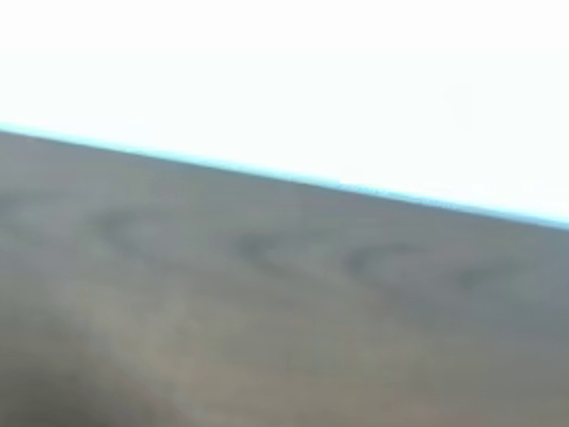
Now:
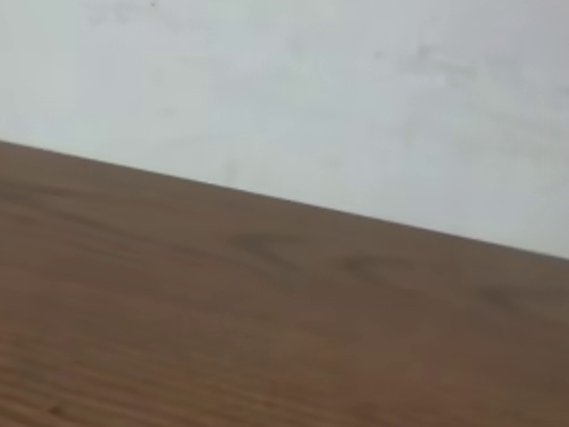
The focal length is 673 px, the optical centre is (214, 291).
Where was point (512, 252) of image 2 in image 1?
[275, 182]
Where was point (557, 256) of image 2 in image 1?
[319, 182]
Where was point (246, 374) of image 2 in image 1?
out of view
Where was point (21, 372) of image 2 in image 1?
out of view
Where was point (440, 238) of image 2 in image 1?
[204, 171]
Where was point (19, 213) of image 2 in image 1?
out of view
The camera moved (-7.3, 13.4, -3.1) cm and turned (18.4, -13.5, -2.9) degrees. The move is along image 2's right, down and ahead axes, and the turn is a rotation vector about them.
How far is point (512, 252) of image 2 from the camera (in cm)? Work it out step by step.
In image 1: (275, 182)
Lens distortion: small
Without the rotation = (275, 182) rotated by (-18.4, 13.5, 2.9) degrees = (443, 409)
Parallax in y = 409 - 252 = 157 px
Pixels from centre = 409 - 291 = 118 px
Depth = (focal length * move down - pixels from centre * move ahead) / parallax = (673 * 13.4 - 118 * (-3.1)) / 157 = (9018.2 - (-365.8)) / 157 = 9384 / 157 = 59.8 cm
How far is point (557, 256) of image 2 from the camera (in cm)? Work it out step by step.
In image 1: (319, 182)
Lens distortion: small
Without the rotation = (319, 182) rotated by (-18.4, 13.5, 2.9) degrees = (493, 411)
Parallax in y = 411 - 256 = 155 px
Pixels from centre = 411 - 291 = 120 px
Depth = (focal length * move down - pixels from centre * move ahead) / parallax = (673 * 13.4 - 120 * (-3.1)) / 155 = (9018.2 - (-372)) / 155 = 9390.2 / 155 = 60.6 cm
